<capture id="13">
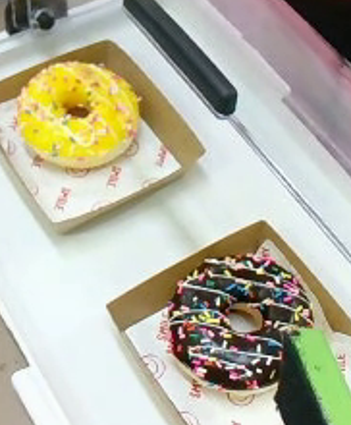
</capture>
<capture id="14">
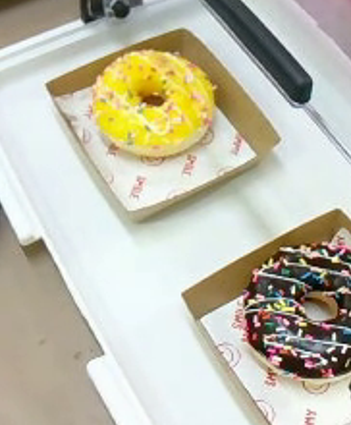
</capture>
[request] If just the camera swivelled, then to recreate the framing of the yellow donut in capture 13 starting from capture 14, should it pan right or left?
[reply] right
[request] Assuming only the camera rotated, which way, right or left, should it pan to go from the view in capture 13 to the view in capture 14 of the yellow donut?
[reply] left
